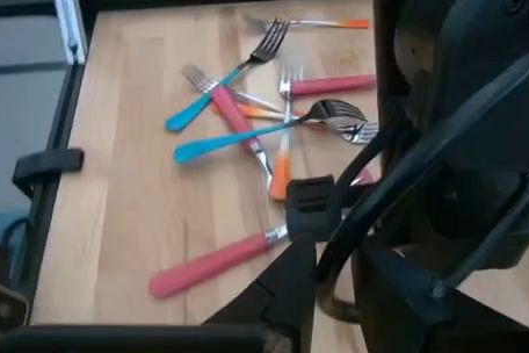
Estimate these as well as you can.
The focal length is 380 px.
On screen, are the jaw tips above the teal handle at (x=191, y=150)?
No
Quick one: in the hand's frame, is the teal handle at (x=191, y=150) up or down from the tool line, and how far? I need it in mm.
38 millimeters down
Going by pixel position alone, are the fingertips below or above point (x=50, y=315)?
Above
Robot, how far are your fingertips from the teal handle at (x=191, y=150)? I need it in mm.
About 260 millimeters
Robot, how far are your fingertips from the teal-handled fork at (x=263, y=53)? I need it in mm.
About 378 millimeters
